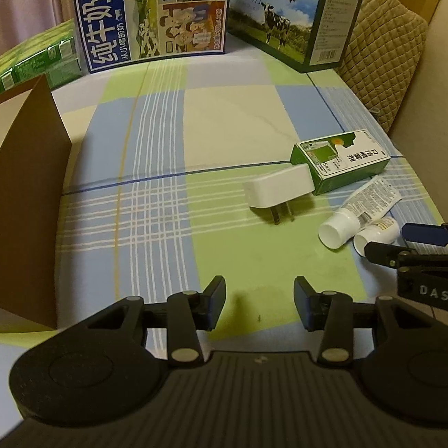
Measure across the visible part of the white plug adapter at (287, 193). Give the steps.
Physical span: about 6.3 cm
Endpoints: (248, 206), (314, 185)
Span in the image = sqrt((314 - 248)^2 + (206 - 185)^2) = 69 px
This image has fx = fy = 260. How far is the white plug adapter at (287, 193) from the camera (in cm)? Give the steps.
Distance from the camera = focal length * physical span / span in the image = 260 * 6.3 / 69 = 23.7 cm
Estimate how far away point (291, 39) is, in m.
0.39
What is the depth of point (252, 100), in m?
0.35
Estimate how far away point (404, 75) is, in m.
0.63
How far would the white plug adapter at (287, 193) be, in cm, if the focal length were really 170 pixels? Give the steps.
Distance from the camera = focal length * physical span / span in the image = 170 * 6.3 / 69 = 15.5 cm
